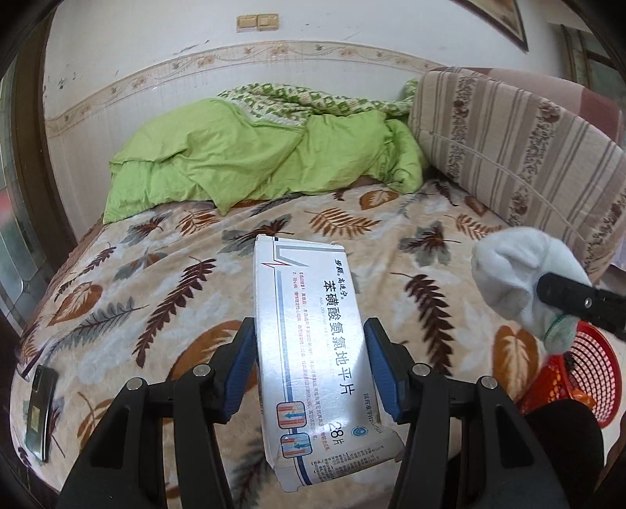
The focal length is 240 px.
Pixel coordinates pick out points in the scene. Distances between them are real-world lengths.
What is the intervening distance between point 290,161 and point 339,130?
0.639 feet

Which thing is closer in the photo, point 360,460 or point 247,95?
point 360,460

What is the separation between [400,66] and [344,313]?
1.28m

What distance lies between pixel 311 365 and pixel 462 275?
0.36 metres

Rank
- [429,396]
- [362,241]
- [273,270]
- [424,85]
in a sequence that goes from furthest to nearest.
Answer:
[424,85], [362,241], [273,270], [429,396]

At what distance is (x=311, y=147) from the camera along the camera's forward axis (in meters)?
0.67

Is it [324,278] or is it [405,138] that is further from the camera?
[405,138]

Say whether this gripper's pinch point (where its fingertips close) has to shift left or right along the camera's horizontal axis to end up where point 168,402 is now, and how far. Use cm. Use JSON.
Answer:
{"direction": "left", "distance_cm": 4.8}

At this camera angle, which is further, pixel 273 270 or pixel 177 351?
pixel 177 351

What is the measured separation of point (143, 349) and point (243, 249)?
0.848 ft

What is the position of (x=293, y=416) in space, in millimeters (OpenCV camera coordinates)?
(-7, 63, 83)

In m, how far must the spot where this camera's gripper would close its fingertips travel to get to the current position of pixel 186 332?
0.23

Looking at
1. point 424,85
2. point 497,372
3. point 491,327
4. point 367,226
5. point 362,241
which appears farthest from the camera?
point 424,85

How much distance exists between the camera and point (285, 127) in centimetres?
63.4

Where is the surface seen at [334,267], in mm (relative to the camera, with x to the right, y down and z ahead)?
(12, 3, 125)

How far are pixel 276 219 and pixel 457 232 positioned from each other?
0.41 metres

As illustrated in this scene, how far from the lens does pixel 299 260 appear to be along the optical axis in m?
0.12

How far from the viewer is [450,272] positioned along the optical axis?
0.36 metres

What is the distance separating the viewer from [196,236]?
47.8 cm

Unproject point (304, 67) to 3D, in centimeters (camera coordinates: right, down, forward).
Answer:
(-3.3, -80.2, 75.9)

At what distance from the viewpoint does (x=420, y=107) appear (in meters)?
0.62

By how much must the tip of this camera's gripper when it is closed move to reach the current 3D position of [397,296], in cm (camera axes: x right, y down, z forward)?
(12.1, 1.5, 19.3)

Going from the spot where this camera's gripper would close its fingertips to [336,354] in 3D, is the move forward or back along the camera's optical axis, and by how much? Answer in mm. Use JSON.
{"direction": "back", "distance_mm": 30}

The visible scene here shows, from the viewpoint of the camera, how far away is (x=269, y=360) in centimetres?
9.3

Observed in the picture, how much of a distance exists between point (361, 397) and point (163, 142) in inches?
29.35

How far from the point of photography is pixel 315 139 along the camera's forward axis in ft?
2.21

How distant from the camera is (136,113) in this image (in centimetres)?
64.6
